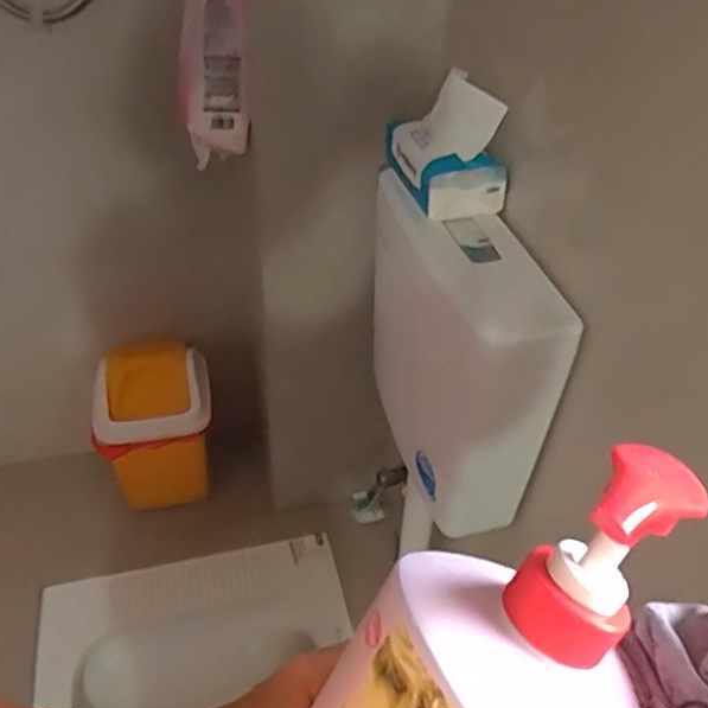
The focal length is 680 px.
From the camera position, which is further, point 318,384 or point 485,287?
point 318,384

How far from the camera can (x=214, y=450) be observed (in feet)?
4.648

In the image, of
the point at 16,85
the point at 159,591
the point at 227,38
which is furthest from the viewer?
the point at 159,591

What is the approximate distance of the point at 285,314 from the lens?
1.178 m

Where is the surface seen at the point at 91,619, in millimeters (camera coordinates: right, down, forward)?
(-510, 516, 1305)

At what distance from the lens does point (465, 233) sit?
78.3 centimetres

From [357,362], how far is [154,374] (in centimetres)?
38.3

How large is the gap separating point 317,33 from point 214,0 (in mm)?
136

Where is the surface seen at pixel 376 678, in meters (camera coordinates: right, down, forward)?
(0.007, 0.105, 0.220)

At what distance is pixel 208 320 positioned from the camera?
1.831 metres

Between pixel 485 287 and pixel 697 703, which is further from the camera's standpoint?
pixel 485 287

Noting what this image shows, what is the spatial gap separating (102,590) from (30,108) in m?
0.921

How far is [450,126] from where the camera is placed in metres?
0.751

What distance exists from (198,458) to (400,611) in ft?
4.067

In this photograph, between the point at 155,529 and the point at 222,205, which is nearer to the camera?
the point at 155,529

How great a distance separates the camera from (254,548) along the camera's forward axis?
1.379 meters

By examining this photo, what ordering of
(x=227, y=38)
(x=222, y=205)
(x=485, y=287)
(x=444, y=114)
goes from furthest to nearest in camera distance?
1. (x=222, y=205)
2. (x=227, y=38)
3. (x=444, y=114)
4. (x=485, y=287)

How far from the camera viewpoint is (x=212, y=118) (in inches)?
35.82

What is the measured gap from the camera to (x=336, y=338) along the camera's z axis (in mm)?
1217

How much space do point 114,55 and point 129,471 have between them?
2.598ft

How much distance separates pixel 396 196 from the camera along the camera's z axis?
842mm

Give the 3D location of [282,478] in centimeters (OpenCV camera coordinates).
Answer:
(-14.8, 25.7, 139.5)

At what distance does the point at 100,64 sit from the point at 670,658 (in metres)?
1.188
